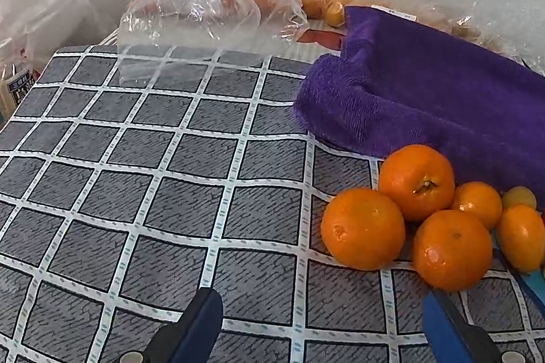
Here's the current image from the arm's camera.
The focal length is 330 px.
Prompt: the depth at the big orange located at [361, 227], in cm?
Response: 14.3 cm

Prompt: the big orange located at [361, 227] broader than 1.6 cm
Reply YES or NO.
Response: YES

